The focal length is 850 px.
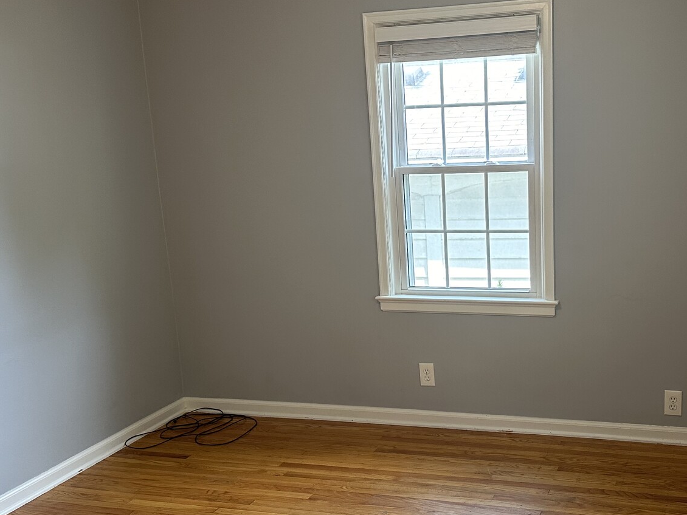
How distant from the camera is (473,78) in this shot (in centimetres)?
415

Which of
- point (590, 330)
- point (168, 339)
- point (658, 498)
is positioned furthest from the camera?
point (168, 339)

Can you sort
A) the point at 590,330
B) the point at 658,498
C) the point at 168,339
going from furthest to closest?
the point at 168,339 > the point at 590,330 > the point at 658,498

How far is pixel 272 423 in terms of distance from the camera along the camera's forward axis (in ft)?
15.7

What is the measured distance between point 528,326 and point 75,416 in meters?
2.30

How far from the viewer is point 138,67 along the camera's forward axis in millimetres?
4758

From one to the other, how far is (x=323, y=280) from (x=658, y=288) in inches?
68.8

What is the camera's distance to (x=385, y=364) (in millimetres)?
4577

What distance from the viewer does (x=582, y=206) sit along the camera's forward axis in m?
3.98

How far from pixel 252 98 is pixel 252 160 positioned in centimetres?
32

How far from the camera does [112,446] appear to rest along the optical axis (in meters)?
4.56

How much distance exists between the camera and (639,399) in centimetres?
402

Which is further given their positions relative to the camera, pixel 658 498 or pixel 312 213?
pixel 312 213

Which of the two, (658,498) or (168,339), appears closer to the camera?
(658,498)

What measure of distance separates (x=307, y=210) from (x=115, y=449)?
5.28 feet

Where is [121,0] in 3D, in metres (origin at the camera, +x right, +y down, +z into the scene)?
(-1.12, -1.31, 4.65)

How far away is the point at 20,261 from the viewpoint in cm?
404

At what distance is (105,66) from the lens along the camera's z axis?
454 centimetres

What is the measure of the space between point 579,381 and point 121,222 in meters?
2.50

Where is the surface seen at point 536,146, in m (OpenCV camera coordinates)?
(0.93, -0.53, 4.04)

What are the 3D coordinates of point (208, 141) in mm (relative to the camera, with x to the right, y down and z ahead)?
(-707, -611, 4732)

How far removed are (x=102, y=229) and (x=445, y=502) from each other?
223cm
